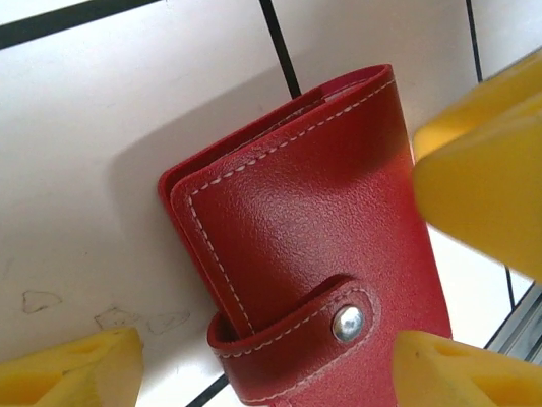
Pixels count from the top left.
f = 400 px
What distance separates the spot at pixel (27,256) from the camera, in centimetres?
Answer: 8.2
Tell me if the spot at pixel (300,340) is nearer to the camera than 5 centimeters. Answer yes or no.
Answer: no
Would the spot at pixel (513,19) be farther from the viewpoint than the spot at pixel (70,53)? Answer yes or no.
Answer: yes
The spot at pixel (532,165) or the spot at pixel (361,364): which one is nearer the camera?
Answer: spot at pixel (532,165)
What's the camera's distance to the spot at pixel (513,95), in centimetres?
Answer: 11.7
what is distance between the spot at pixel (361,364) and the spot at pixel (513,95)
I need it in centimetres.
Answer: 8.9
